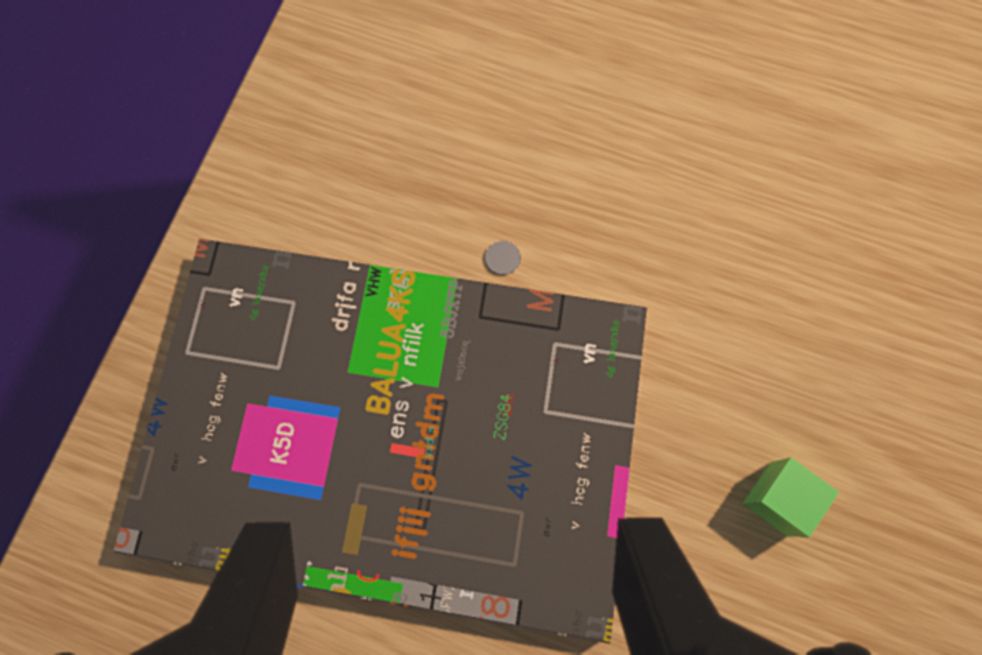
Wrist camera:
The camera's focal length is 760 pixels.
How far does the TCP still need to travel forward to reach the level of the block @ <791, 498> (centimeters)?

18.3 centimeters

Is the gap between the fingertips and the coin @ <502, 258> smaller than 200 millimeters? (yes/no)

no

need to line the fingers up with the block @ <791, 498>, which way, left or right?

right

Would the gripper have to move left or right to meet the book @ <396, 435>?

left

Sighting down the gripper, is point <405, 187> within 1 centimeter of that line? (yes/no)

no

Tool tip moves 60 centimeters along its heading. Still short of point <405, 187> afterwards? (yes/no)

no

